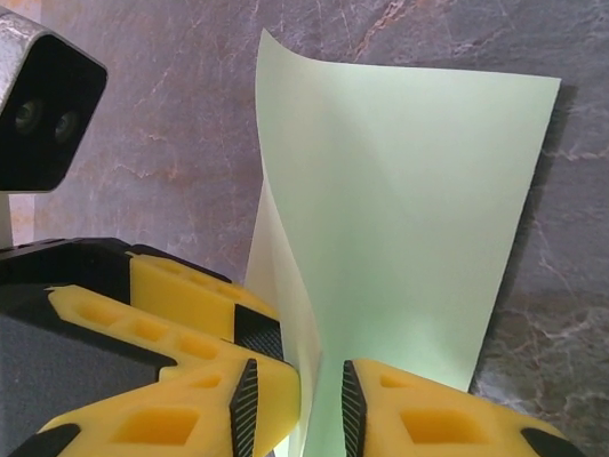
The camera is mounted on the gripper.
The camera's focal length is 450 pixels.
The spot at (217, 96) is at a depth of 187 mm.
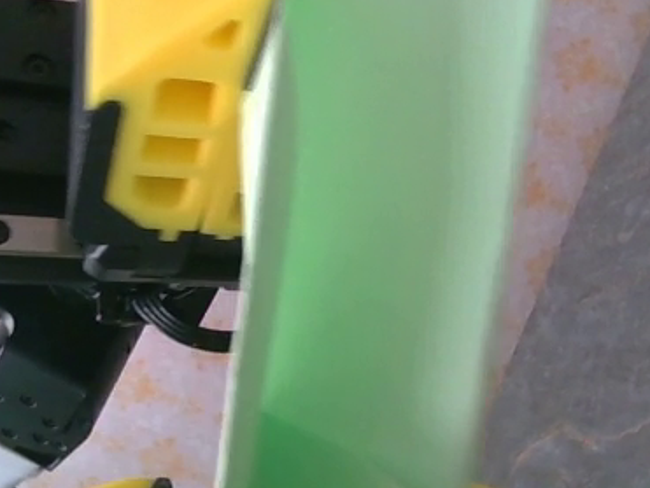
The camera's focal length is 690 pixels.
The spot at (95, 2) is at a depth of 108 mm.
